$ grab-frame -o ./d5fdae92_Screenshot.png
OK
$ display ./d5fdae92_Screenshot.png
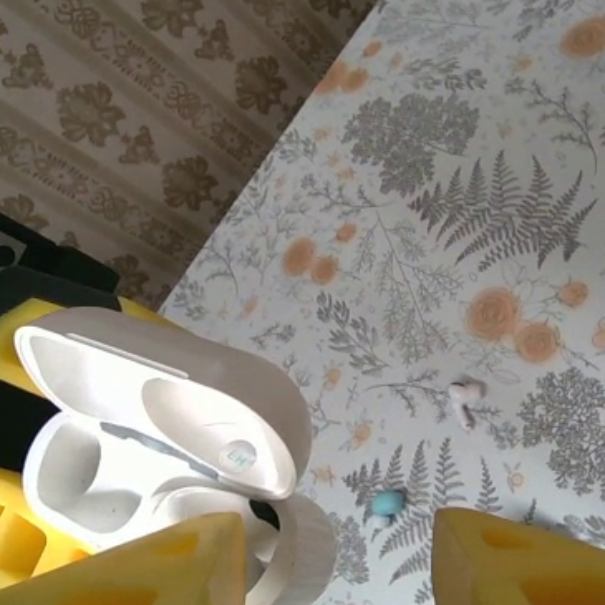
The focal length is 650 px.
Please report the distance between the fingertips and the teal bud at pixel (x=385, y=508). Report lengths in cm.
about 36.3 centimeters
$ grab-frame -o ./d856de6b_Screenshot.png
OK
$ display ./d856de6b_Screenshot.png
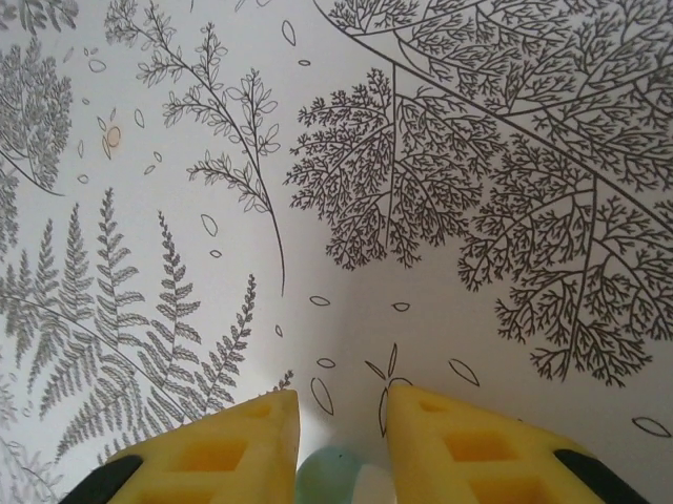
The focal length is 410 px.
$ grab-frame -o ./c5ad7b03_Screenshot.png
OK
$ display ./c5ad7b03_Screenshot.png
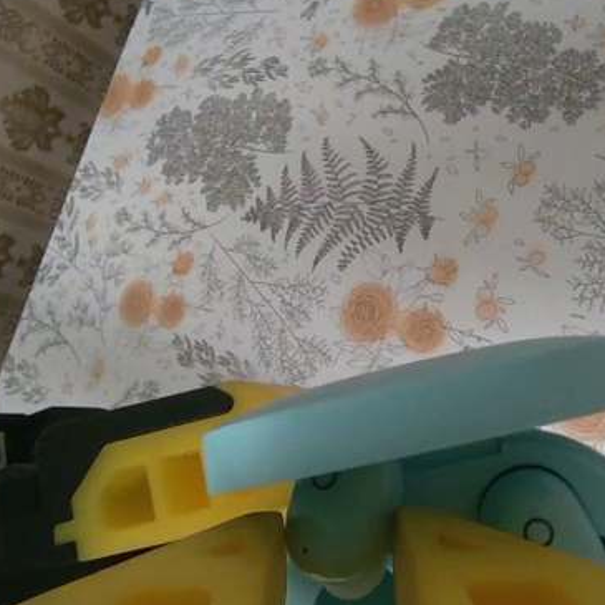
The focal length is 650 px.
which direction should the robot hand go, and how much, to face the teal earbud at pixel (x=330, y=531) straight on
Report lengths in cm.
0.1 centimeters to the left, 0.3 centimeters up
